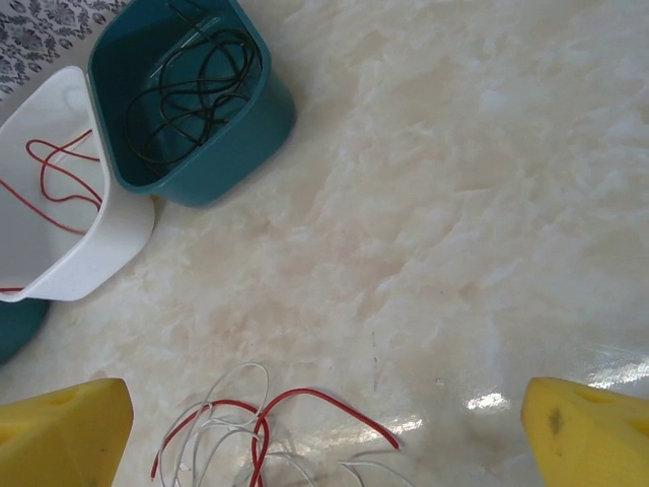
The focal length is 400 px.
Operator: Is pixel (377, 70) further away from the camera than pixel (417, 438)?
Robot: yes
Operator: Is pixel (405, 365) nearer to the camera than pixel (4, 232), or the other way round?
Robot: pixel (405, 365)
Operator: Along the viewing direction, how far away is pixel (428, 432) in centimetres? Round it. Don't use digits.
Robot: twenty-three centimetres
